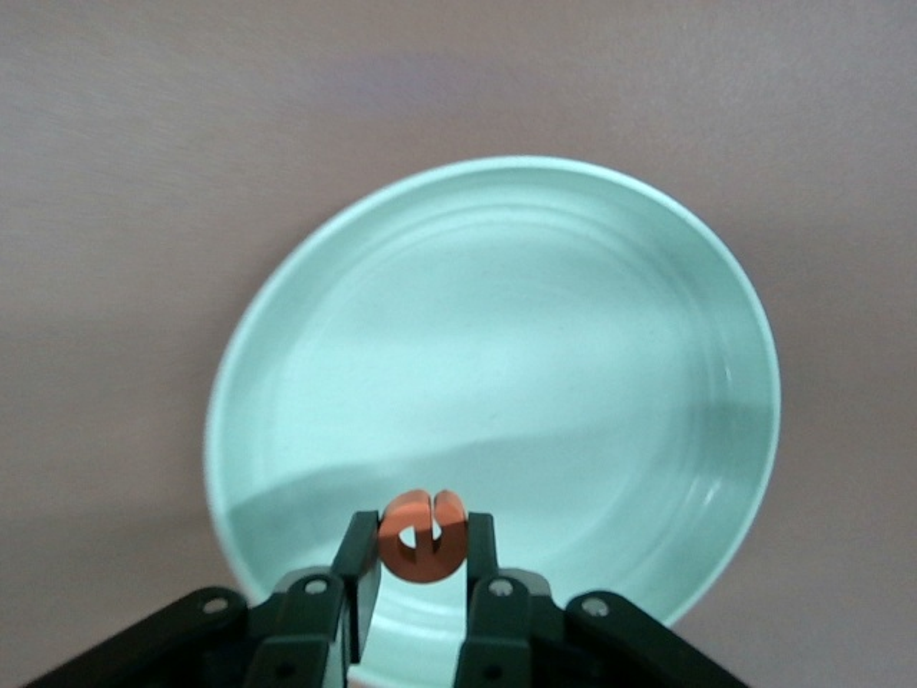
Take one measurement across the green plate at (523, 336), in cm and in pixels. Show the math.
True span ≈ 19.0 cm
Opposite edges: (220, 367), (778, 400)
Span in pixels = √((778 − 220)² + (400 − 367)²) = 559 px
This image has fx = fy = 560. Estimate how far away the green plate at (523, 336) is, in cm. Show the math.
Distance from the camera = focal length × true span / span in pixels = 560 × 19.0 / 559 = 19.0 cm
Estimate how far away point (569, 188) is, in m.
0.176
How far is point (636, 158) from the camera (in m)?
0.197
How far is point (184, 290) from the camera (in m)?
0.184
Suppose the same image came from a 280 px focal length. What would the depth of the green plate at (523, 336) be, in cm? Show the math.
Distance from the camera = focal length × true span / span in pixels = 280 × 19.0 / 559 = 9.5 cm
